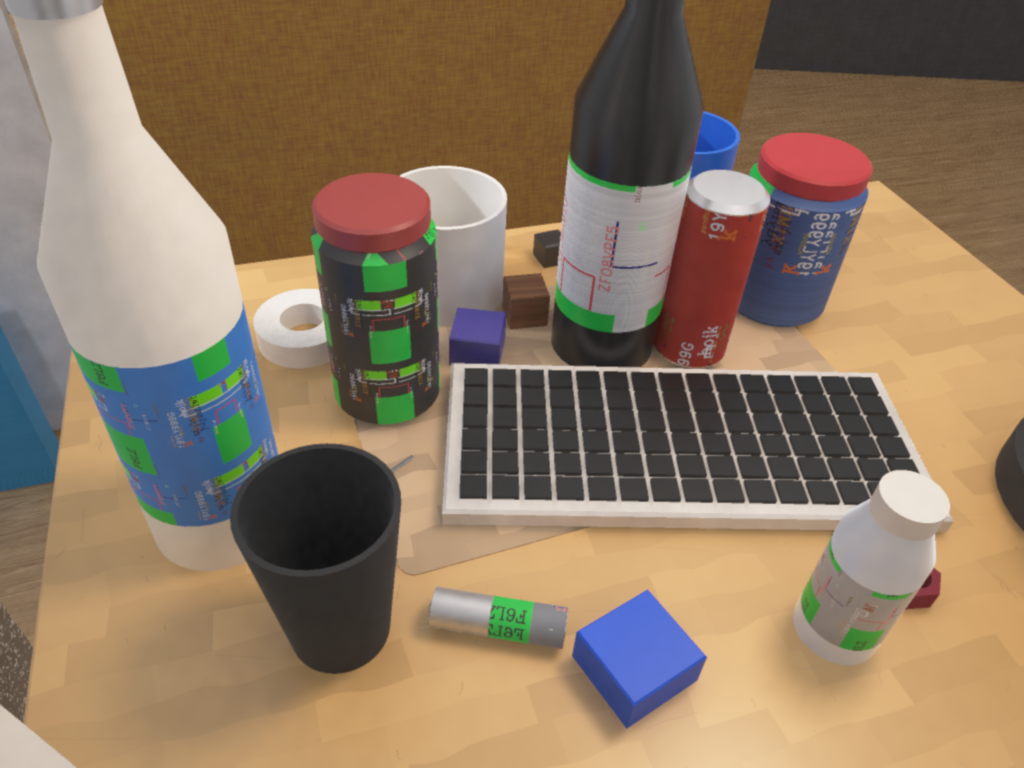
Question: Estimate depth: the jar near [378, 295]. Use m. Just the number.
Answer: 0.450

Question: Length of the straight line joining the block near [637, 657] and the jar near [378, 295]? Use m. Just the number.
Answer: 0.235

Question: I want to know how far the battery near [498, 617] is from the camera. Use m. Just the number.
Answer: 0.407

Question: I'm wondering how far point [115, 696] is from the battery near [498, 617]. Use m. Just the number.
Answer: 0.189

